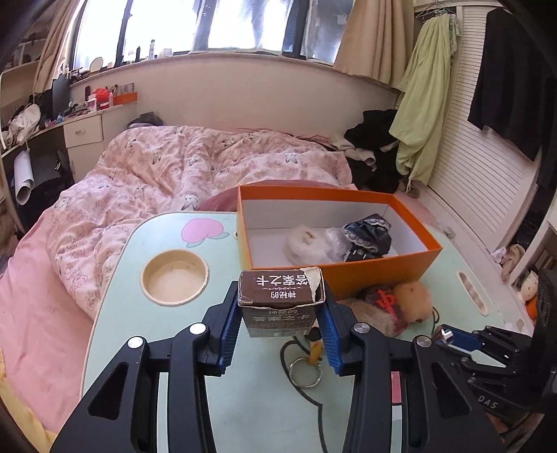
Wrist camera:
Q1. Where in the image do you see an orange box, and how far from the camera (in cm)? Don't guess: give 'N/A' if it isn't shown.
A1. x=348, y=275, 18 cm

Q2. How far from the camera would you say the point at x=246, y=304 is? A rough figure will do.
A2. approximately 9 cm

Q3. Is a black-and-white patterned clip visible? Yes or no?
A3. no

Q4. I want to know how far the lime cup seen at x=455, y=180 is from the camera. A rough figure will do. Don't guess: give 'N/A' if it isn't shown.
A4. N/A

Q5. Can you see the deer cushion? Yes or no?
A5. no

